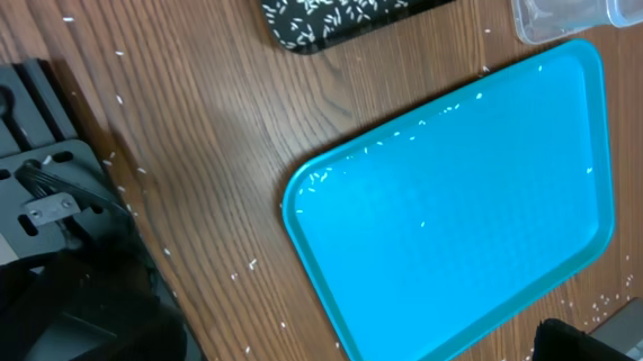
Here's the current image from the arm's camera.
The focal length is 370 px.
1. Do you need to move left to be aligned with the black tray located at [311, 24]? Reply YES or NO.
YES
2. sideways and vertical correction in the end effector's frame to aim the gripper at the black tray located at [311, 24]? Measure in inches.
1.6 in left; 2.9 in up
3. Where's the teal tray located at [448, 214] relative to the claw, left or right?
Right
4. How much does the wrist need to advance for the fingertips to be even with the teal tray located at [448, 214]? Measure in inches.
11.5 in
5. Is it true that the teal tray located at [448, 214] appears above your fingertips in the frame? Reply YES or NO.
YES
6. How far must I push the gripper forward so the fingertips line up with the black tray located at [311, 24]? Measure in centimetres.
26.5 cm
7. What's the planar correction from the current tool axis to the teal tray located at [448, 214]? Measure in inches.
3.8 in right; 4.7 in down
